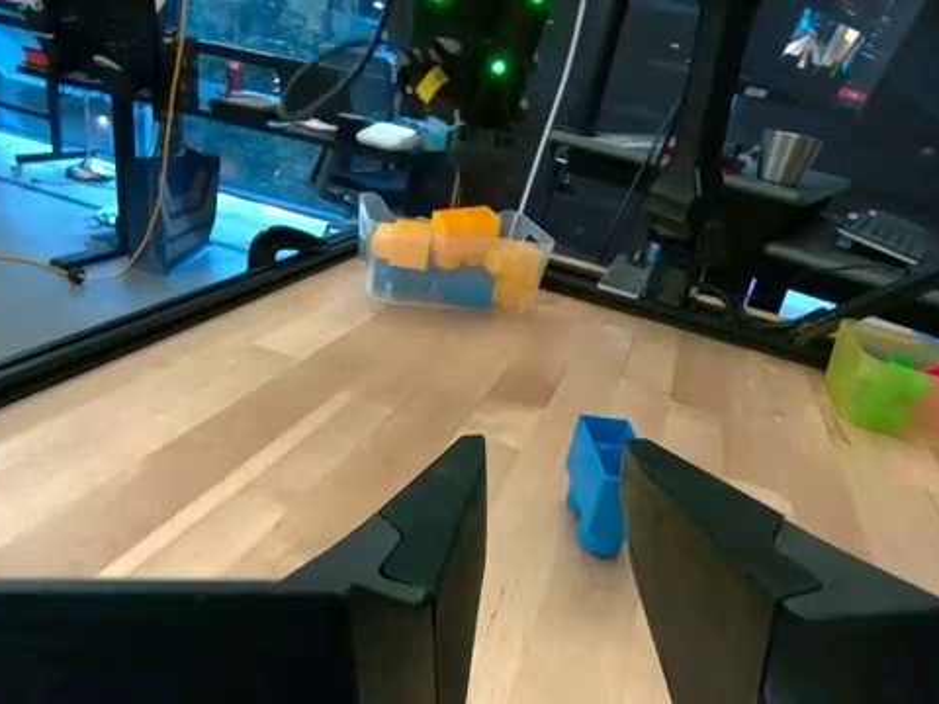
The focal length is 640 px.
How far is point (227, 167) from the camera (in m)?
3.49
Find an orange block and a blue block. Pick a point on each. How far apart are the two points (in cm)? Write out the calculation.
Orange block: at (403, 237), depth ≈ 61.4 cm
Blue block: at (603, 433), depth ≈ 38.6 cm
Offset in the image plane ≈ 22.1 cm
Depth offset = 61.4 − 38.6 = 22.8 cm
Straight-line distance = √(offset in the image plane² + depth offset²) = √(22.1² + 22.8²) = 31.8 cm
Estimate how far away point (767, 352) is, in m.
0.72
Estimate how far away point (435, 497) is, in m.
0.08
